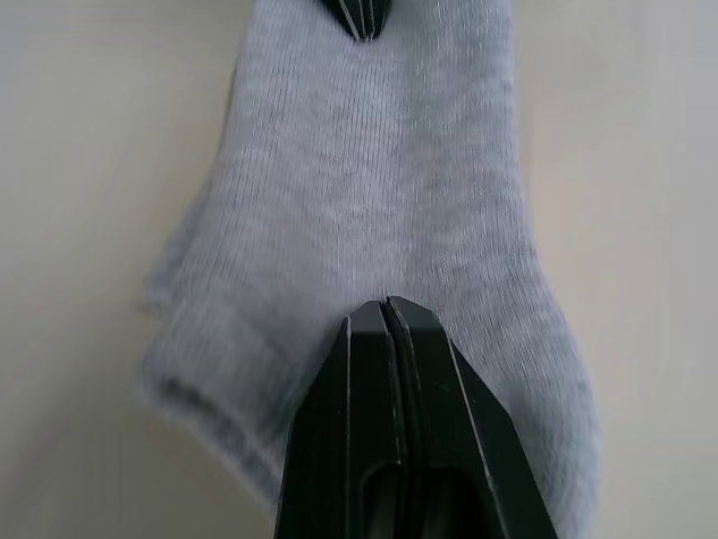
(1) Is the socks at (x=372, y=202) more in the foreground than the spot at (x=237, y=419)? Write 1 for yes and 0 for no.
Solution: 0
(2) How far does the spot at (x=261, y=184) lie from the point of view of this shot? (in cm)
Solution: 9.6 cm
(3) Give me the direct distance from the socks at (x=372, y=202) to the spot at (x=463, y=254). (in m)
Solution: 0.025 m
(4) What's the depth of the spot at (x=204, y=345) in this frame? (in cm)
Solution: 7.5 cm
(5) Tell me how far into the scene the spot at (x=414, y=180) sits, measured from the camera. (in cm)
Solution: 11.0 cm
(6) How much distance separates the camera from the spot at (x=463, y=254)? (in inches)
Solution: 3.9 in
